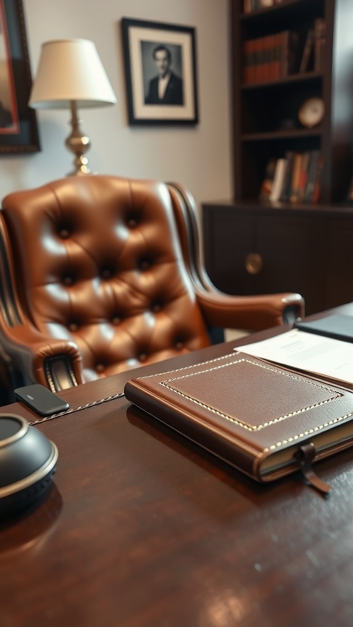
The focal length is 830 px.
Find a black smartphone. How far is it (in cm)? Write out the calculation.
Position in the image: (41, 399)
Edges: (14, 390), (68, 409)
Apparent size = sqrt((68 - 14)^2 + (409 - 390)^2) = 57 px
Real size ≈ 8.7 cm
Depth = focal length * real size / apparent size = 830 * 8.7 / 57 = 126.7 cm
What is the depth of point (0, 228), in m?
1.718
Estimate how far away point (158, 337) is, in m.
1.811
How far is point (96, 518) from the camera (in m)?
1.037
